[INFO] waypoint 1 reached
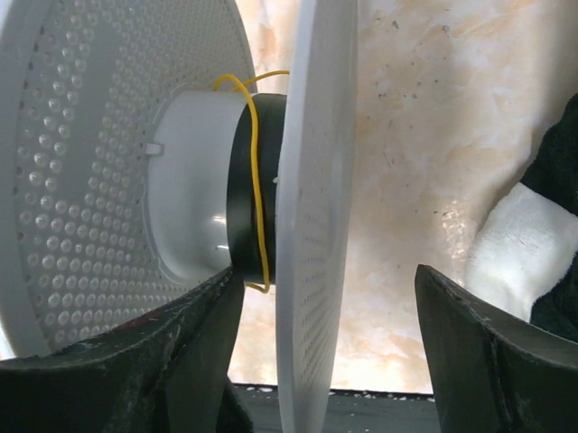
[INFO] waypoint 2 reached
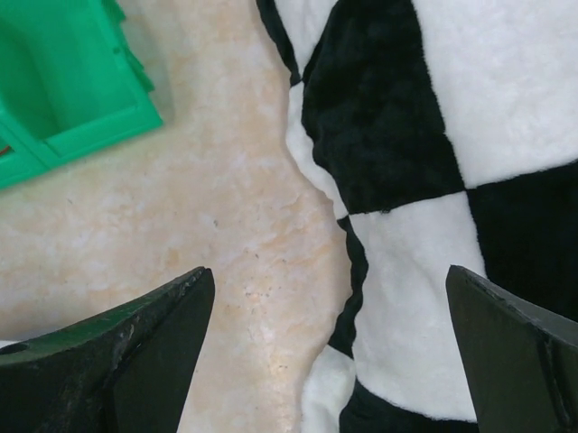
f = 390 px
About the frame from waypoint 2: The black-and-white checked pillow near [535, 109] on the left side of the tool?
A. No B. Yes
A. No
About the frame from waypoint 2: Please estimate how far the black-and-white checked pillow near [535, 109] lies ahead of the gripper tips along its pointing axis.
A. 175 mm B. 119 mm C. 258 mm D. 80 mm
B. 119 mm
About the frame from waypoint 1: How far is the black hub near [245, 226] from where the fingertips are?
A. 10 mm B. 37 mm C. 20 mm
B. 37 mm
